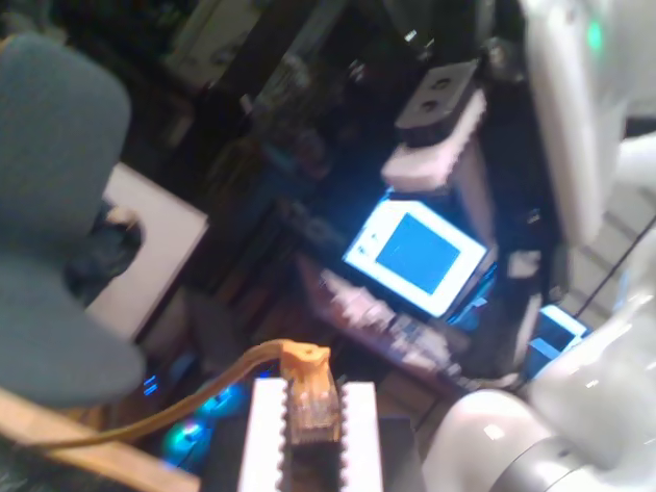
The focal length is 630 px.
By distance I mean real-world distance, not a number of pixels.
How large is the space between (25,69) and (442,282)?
150.2 centimetres

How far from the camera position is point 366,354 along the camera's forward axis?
2011 millimetres

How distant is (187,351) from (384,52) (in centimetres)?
200.4

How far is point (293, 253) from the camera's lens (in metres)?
2.587

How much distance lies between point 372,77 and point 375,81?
2.6 centimetres

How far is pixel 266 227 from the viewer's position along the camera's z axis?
284.1 cm

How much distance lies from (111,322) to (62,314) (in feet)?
2.154

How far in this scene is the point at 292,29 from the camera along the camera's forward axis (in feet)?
9.959

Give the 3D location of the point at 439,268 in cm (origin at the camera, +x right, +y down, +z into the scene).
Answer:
(40.0, 8.2, 226.6)

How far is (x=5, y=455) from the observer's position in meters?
0.538

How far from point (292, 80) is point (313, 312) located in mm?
1525

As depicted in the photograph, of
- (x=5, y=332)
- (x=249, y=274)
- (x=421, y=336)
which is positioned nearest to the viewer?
(x=5, y=332)

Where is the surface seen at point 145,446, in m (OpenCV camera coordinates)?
(-0.507, 0.557, 1.771)

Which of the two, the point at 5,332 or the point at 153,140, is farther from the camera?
the point at 153,140

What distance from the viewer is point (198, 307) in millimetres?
2024

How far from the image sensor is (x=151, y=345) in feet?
6.774

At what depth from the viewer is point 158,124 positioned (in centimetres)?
293.9

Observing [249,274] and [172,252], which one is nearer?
[172,252]

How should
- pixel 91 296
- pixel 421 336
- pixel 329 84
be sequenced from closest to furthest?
pixel 91 296 → pixel 421 336 → pixel 329 84

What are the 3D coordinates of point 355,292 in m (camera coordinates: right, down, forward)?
(0.096, 0.163, 2.203)

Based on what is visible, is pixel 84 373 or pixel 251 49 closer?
pixel 84 373

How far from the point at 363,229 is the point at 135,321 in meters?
0.826

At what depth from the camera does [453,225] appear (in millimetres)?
2250
